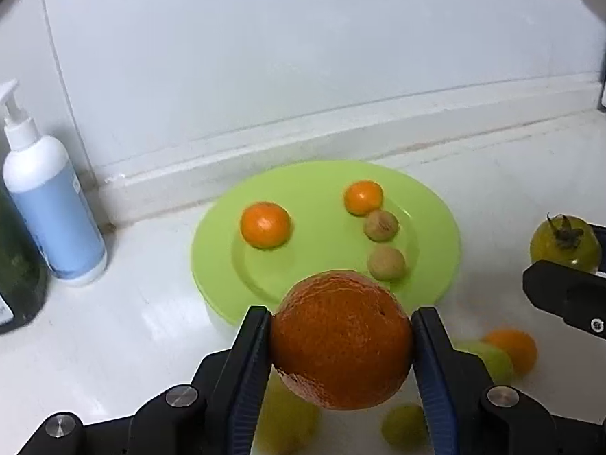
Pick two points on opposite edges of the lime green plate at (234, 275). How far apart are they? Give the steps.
True size ≈ 22.0 cm
Edges: (192, 246), (458, 232)
Size in the image = √((458 - 192)² + (246 - 232)²) = 266 px
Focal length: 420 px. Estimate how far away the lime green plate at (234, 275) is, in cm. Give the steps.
Depth = focal length · true size / size in the image = 420 · 22.0 / 266 = 34.7 cm
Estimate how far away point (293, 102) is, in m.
0.409
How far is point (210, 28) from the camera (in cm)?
33.4
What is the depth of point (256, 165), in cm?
41.6
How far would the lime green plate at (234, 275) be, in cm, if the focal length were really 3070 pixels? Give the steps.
Depth = focal length · true size / size in the image = 3070 · 22.0 / 266 = 253.9 cm
